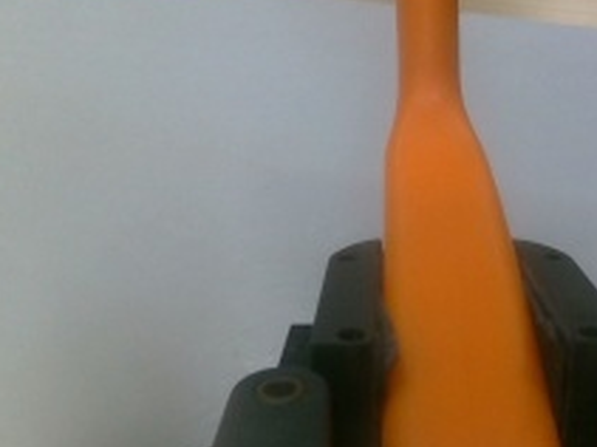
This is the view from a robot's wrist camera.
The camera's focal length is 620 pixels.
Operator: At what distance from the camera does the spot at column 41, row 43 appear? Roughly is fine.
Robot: 33 cm
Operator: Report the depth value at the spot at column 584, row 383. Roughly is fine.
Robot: 7 cm
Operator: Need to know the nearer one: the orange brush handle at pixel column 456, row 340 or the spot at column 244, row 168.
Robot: the orange brush handle at pixel column 456, row 340
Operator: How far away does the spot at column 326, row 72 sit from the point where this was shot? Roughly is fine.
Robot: 29 cm
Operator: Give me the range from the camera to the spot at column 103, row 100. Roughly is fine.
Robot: 29 cm
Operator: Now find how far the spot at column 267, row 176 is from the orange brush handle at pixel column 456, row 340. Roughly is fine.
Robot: 16 cm
